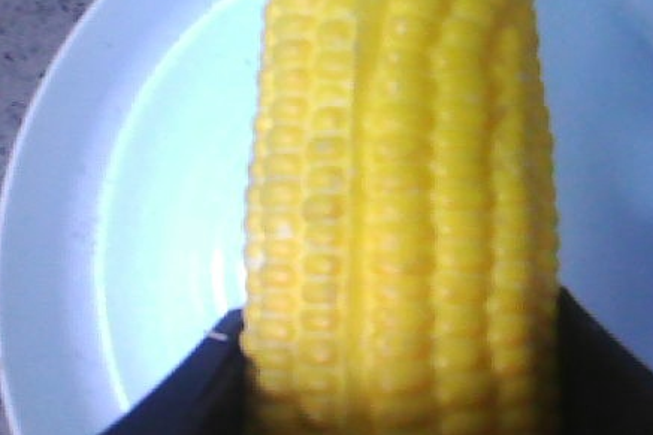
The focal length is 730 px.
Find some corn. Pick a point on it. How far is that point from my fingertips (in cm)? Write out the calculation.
Where the fingertips would meet: at (408, 362), depth ≈ 11.7 cm
Corn: at (402, 248), depth ≈ 9.1 cm
Ahead = object depth - fingertip depth = 9.1 - 11.7 = -2.6 cm
Right of the fingertips ≈ -0.1 cm
Down from the fingertips ≈ -2.1 cm
Distance = √(ahead² + right² + down²) = √((-2.6)² + (-0.1)² + (-2.1)²) = 3.3 cm
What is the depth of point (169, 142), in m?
0.190
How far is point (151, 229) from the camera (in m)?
0.189
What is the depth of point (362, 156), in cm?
9.4
